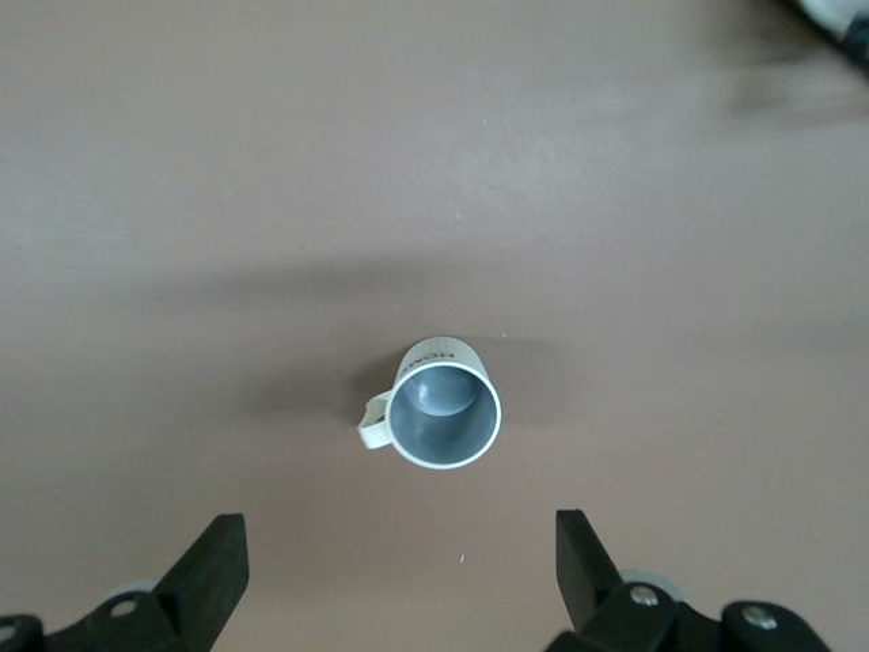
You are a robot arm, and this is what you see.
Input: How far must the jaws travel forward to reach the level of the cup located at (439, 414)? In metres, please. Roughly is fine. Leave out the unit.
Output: 0.30
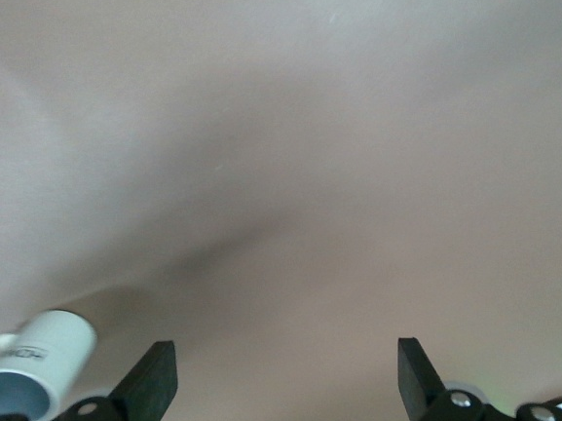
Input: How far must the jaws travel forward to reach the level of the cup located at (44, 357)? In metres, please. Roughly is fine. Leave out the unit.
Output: 0.22
